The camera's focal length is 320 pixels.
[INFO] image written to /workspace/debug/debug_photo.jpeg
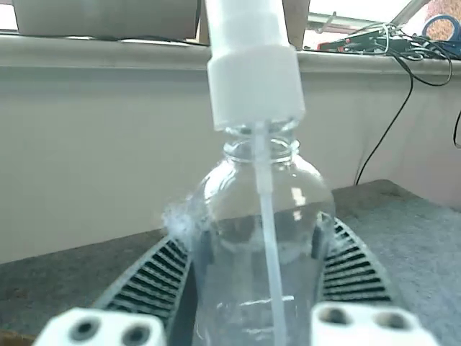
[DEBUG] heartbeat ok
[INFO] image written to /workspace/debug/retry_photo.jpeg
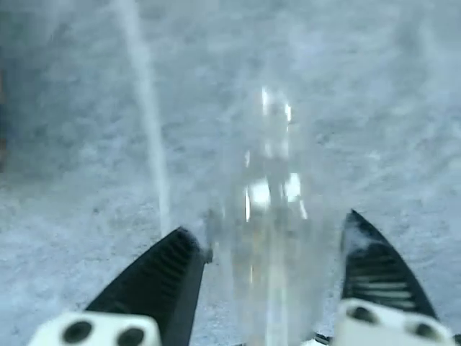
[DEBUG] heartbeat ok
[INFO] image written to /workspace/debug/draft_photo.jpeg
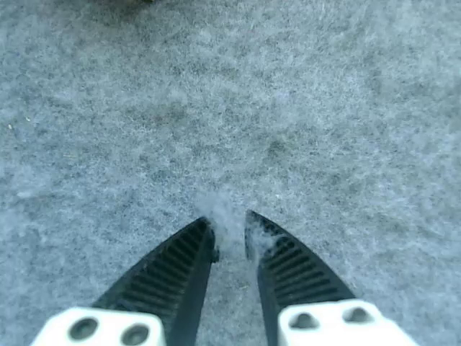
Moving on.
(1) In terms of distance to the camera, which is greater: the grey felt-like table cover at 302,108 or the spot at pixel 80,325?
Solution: the grey felt-like table cover at 302,108
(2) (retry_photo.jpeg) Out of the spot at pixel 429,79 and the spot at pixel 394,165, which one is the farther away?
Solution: the spot at pixel 394,165
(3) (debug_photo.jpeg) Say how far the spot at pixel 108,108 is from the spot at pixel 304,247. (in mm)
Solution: 361 mm
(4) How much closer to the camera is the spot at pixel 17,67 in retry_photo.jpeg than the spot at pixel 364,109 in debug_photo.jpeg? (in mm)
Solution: 519 mm
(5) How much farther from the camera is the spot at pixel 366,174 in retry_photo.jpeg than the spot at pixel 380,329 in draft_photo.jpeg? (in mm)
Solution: 63 mm
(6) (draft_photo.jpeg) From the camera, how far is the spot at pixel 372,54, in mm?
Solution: 136 mm
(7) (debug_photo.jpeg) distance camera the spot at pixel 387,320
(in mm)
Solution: 72 mm
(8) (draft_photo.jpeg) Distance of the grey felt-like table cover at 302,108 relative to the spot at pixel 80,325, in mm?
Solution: 109 mm
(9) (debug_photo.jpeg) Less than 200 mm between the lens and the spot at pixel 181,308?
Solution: yes
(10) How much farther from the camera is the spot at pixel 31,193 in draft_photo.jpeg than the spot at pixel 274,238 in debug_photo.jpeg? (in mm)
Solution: 43 mm
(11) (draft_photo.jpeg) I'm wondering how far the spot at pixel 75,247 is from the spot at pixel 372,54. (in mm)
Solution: 148 mm
